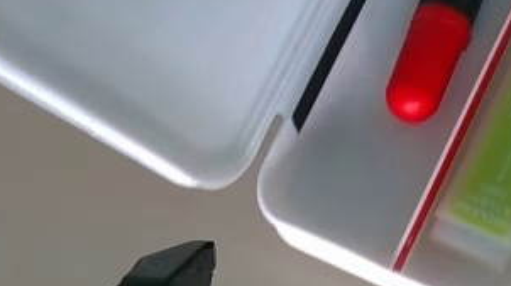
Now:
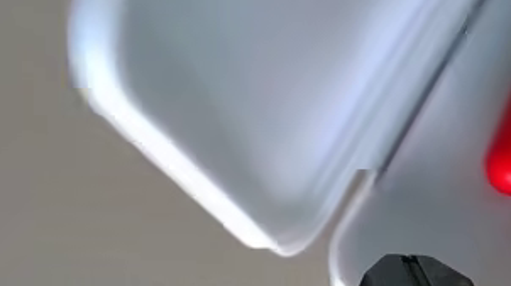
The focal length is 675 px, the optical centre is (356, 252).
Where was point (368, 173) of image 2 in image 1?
[284, 117]
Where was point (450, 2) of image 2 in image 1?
out of view
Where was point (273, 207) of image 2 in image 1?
[197, 150]
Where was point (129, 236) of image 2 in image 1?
[111, 195]
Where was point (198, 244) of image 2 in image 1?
[164, 195]
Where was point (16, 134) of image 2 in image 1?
[22, 126]
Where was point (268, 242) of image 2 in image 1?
[194, 179]
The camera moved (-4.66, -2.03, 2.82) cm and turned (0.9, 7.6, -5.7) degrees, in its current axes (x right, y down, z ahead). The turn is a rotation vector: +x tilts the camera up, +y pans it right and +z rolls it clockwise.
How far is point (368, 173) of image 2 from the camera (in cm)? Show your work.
In image 1: (284, 117)
Lens distortion: small
Corrected for the turn = (284, 117) rotated by (-0.9, -7.6, 5.7) degrees = (206, 114)
Parallax in x = 206 − 368 = -162 px
Pixels from centre = 206 − 356 = -150 px
Depth = (focal length × move right − pixels from centre × move ahead) / parallax = (675 × (-4.66) − (-150) × 2.82) / (-162) = (-3145.5 − (-423)) / (-162) = -2722.5 / (-162) = 16.8 cm
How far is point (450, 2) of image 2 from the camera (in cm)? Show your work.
In image 1: out of view, so can't triangulate
Depth ≈ 18.3 cm
